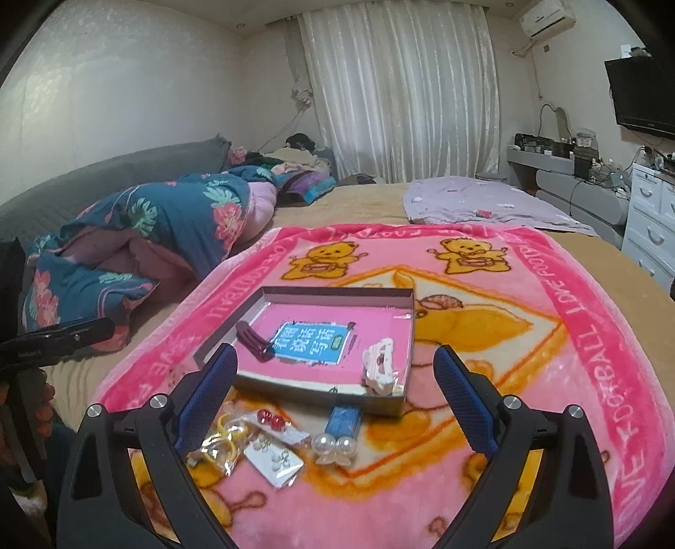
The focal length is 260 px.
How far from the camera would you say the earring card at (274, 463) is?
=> 8.1 inches
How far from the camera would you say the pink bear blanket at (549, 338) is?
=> 11.5 inches
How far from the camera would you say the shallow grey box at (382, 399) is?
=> 9.6 inches
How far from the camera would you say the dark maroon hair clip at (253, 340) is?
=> 15.7 inches
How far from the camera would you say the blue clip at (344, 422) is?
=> 9.4 inches
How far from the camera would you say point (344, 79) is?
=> 85.6 inches
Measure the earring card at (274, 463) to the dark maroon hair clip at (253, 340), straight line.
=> 8.7 inches
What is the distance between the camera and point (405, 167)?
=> 98.9 inches
